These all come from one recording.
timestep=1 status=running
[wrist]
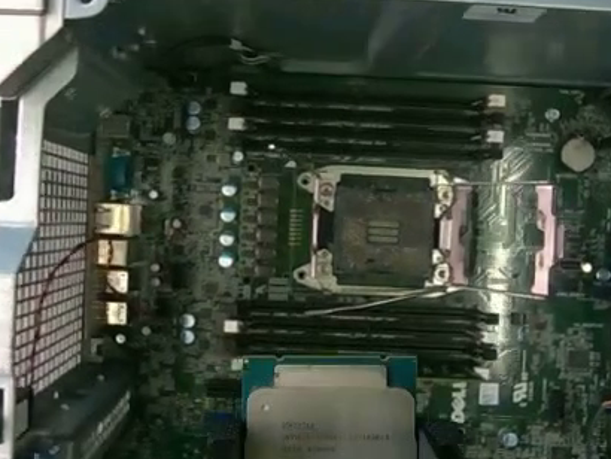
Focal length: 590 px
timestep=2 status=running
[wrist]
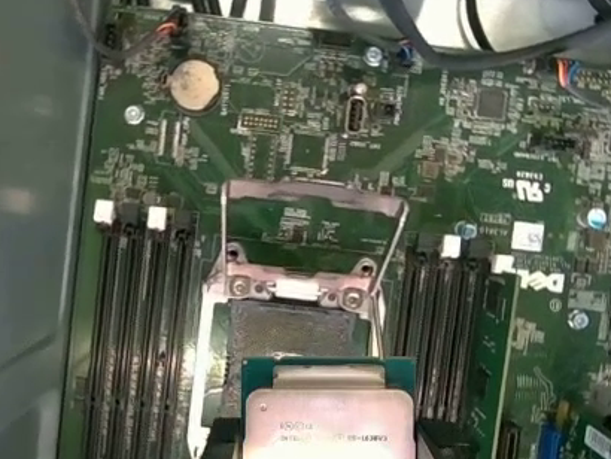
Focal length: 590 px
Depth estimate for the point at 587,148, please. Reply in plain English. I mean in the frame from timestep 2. Measured from the camera, the point at 587,148 is 24.9 cm away.
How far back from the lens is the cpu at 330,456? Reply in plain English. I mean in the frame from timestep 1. Measured from the camera, the cpu at 330,456 is 15.0 cm away.
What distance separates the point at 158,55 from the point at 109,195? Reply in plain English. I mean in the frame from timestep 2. Between the point at 158,55 and the point at 109,195, the distance is 6.1 cm.
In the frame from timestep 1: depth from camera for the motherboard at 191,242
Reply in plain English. The estimated depth of the motherboard at 191,242 from the camera is 35.1 cm.
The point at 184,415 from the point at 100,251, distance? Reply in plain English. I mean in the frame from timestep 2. The point at 184,415 and the point at 100,251 sit about 7.7 cm from each other.
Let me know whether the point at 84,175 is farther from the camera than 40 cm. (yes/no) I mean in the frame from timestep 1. No.
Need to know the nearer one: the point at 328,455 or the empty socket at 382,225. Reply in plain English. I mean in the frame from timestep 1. Of the point at 328,455 and the empty socket at 382,225, the camera is closer to the point at 328,455.
